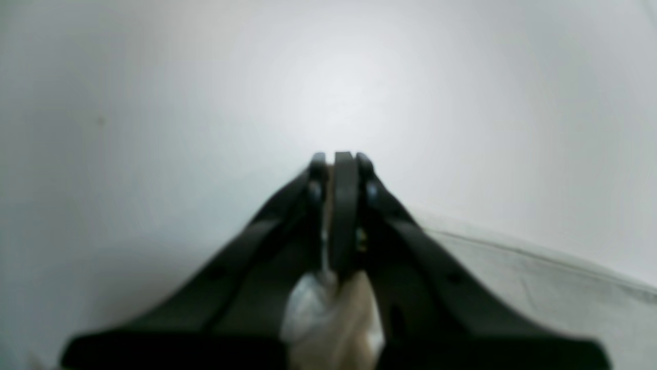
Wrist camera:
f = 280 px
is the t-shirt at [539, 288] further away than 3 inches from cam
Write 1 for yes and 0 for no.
1
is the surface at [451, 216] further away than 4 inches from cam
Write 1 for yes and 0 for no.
1
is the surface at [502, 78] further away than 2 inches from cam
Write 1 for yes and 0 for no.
1
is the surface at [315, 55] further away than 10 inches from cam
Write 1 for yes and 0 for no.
0
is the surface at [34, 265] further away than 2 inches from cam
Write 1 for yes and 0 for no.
1
